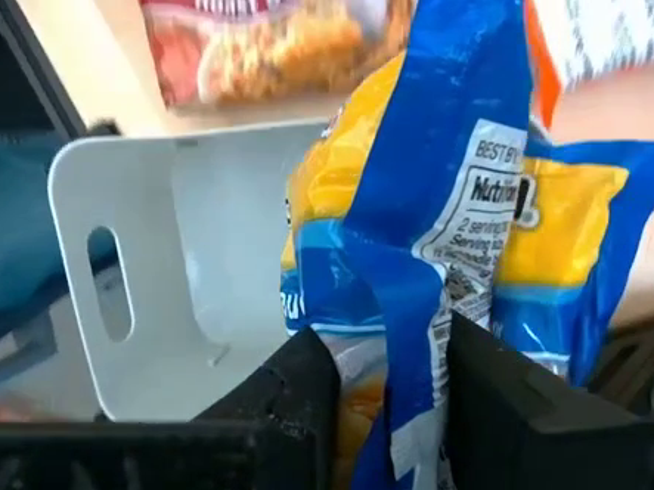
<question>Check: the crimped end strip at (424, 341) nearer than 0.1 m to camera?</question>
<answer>yes</answer>
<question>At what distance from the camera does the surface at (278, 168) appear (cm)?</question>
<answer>25.0 cm</answer>
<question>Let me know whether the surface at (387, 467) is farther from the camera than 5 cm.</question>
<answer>yes</answer>
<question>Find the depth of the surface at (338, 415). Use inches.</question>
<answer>3.1 in</answer>
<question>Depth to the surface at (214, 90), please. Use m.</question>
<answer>0.221 m</answer>
